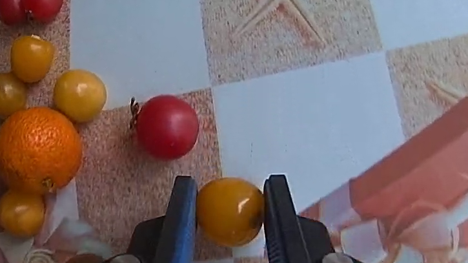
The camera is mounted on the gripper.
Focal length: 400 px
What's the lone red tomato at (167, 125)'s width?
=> 2.5 centimeters.
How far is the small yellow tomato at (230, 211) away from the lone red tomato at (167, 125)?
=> 4.0 centimeters.
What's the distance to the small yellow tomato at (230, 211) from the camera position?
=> 10.8 centimeters.
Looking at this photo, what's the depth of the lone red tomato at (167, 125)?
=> 13.3 centimeters.
